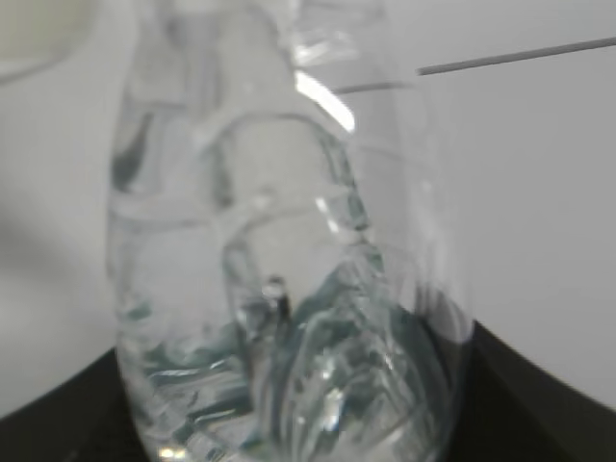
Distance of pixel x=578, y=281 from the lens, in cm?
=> ~33.4 cm
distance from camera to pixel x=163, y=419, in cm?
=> ~9.3 cm
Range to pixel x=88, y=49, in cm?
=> ~22.8 cm
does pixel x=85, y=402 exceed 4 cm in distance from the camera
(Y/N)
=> Y
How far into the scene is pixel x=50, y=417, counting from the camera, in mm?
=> ~68 mm
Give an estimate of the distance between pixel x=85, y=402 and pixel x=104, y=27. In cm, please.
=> ~21.9 cm
